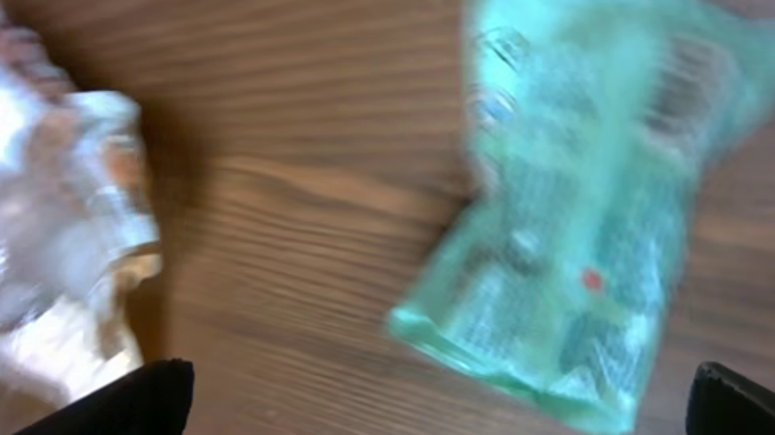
**Question:** How much lateral travel brings the tool tip in line with the teal packet?
**Answer:** I'd say 4.9 centimetres right.

**Question:** How should the TCP move vertically in its camera image, up or down, to point straight at the teal packet?
**Answer:** It has to go up to point at the teal packet.

**Question:** Is the gripper going to be short of the teal packet even after moving 3.9 centimetres in the direction it points? Answer yes or no.
**Answer:** yes

